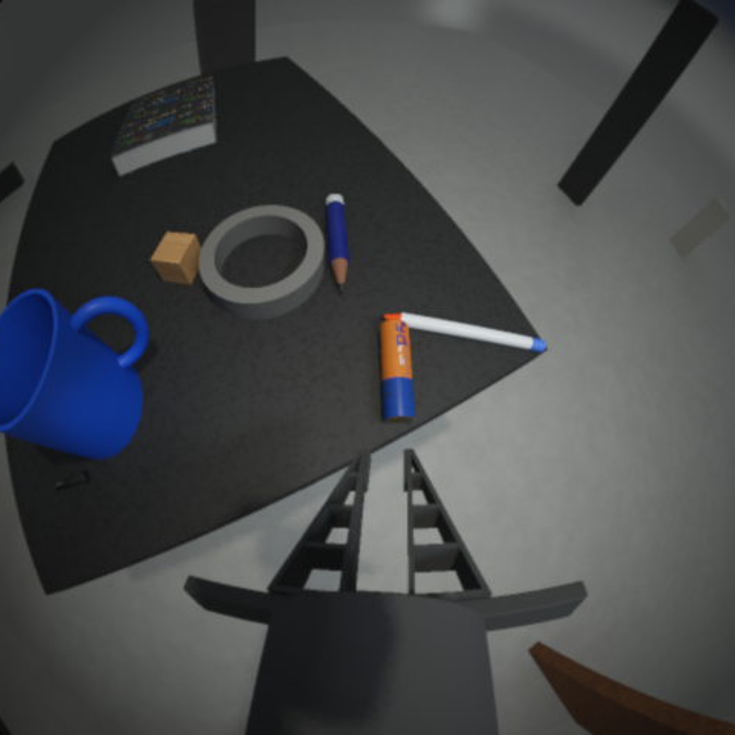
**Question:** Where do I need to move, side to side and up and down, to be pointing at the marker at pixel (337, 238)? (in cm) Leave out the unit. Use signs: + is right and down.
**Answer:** (-4.7, -7.5)

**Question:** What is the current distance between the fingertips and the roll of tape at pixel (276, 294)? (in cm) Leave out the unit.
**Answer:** 14.5

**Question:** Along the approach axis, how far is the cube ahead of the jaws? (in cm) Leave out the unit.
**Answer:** 11.7

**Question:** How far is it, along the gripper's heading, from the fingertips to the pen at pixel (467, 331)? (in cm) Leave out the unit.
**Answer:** 13.5

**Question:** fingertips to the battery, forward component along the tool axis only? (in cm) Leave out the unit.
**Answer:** 8.8

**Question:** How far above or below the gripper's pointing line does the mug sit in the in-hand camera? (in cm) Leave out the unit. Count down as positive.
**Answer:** -3.5

